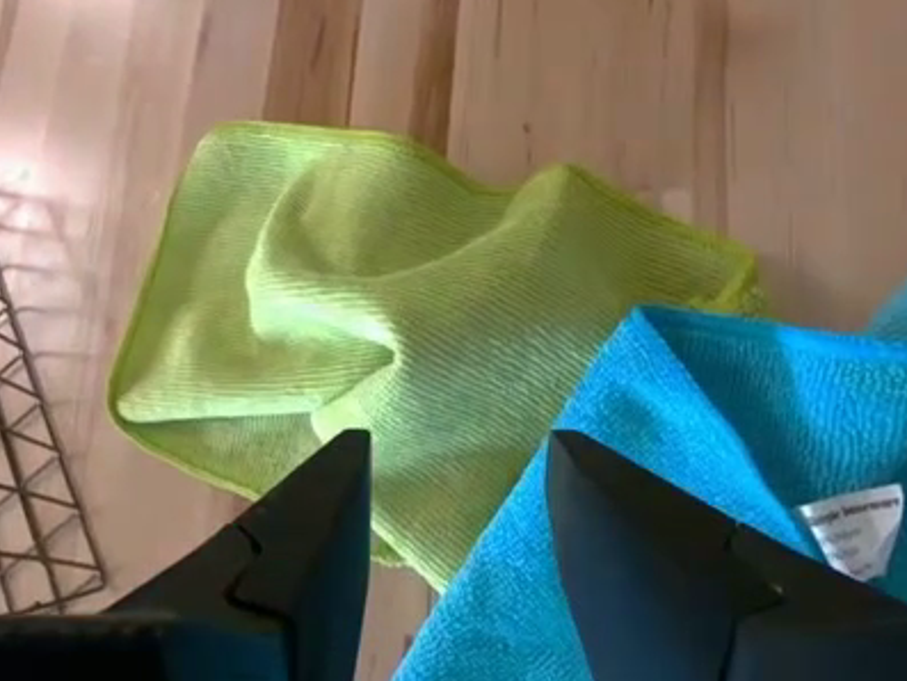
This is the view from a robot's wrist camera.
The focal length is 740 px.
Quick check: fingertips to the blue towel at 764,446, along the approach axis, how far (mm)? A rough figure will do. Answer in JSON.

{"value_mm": 64}

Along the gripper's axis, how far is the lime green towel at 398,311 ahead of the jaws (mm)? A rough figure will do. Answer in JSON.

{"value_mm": 134}

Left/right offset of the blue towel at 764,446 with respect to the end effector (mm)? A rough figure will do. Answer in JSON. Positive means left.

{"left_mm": -78}

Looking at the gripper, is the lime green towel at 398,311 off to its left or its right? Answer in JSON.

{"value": "left"}

